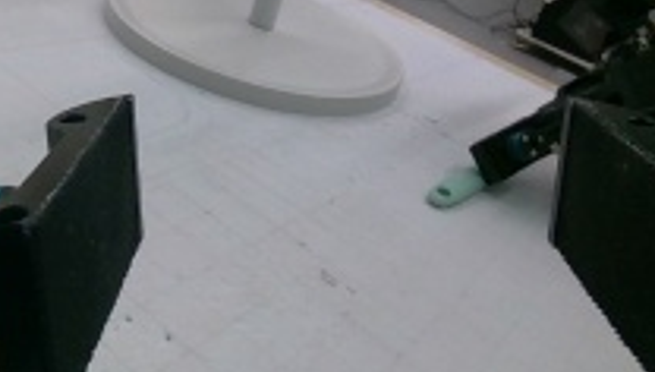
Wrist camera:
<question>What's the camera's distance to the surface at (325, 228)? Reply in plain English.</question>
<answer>From where the picture was taken, the surface at (325, 228) is about 30.2 cm away.</answer>
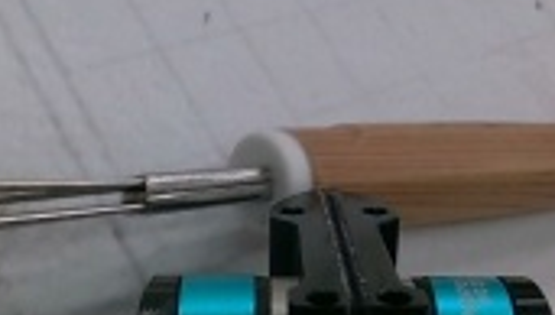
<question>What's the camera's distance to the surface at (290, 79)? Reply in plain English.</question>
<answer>From where the picture was taken, the surface at (290, 79) is about 14.9 cm away.</answer>
